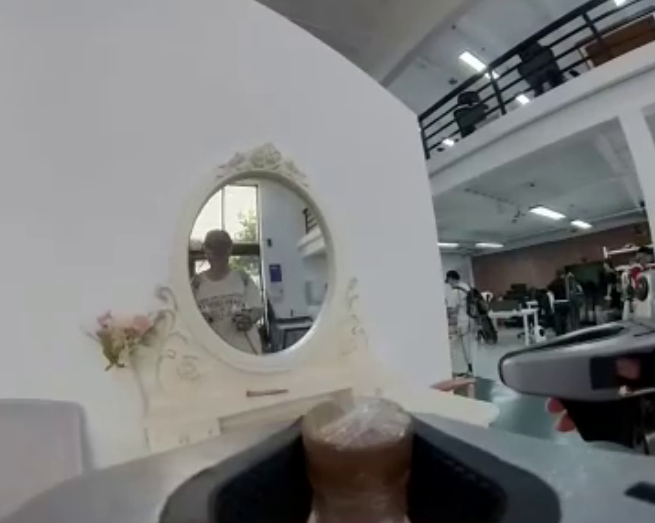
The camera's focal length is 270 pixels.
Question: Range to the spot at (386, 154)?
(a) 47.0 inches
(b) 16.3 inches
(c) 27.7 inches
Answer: (a) 47.0 inches

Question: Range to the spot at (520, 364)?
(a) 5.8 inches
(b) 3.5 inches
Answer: (a) 5.8 inches

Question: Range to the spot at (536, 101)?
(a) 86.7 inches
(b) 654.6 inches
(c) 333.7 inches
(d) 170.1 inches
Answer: (a) 86.7 inches

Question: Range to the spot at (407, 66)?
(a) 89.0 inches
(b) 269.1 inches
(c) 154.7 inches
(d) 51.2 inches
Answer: (c) 154.7 inches

